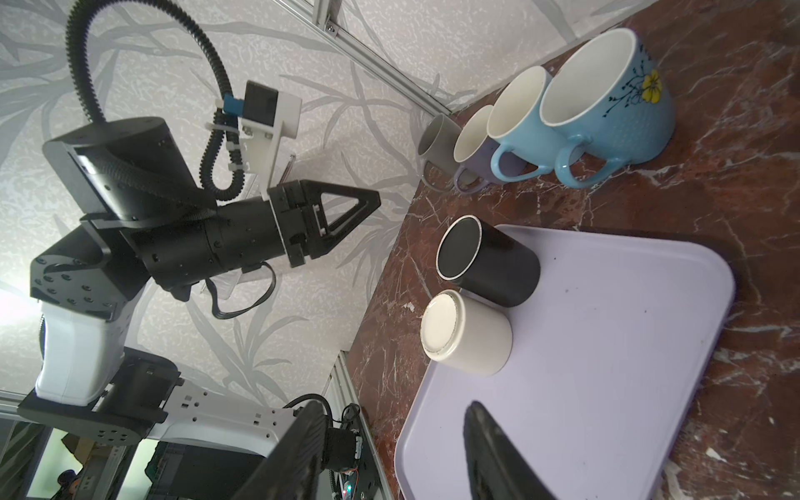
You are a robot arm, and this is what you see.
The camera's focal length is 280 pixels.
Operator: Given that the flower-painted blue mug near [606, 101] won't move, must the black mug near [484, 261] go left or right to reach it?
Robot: right
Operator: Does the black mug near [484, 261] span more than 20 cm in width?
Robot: no
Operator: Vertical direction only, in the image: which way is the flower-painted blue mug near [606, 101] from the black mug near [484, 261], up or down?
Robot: up
